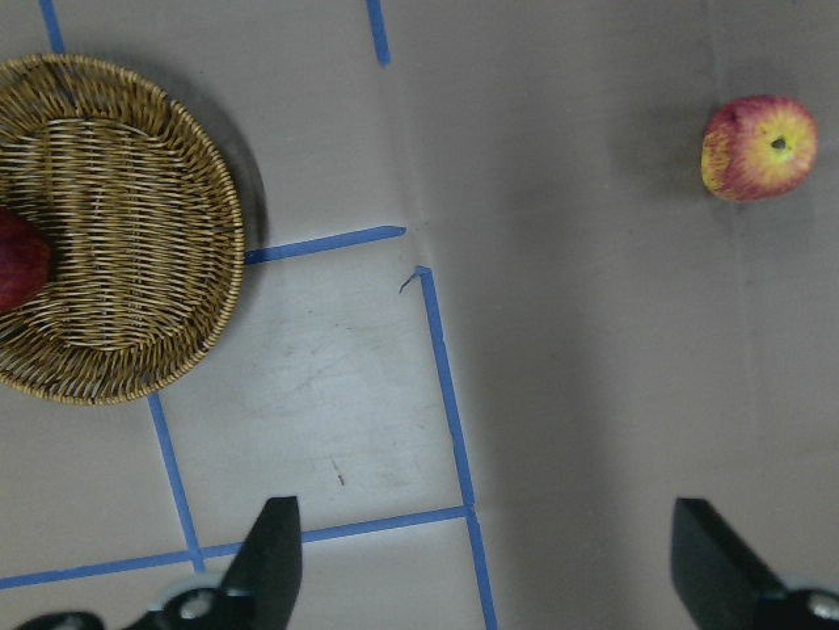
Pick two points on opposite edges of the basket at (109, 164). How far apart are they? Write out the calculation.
Actual span ≈ 23.9 cm
Edges: (121, 68), (121, 402)
Span in pixels = 402 − 68 = 334 px
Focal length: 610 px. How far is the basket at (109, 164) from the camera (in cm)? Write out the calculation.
Distance = focal length × actual span ÷ span in pixels = 610 × 23.9 ÷ 334 = 43.6 cm
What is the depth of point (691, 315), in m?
0.47
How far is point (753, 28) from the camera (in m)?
0.44
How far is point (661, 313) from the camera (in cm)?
47.5
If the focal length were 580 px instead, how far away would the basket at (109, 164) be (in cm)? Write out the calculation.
Distance = focal length × actual span ÷ span in pixels = 580 × 23.9 ÷ 334 = 41.5 cm
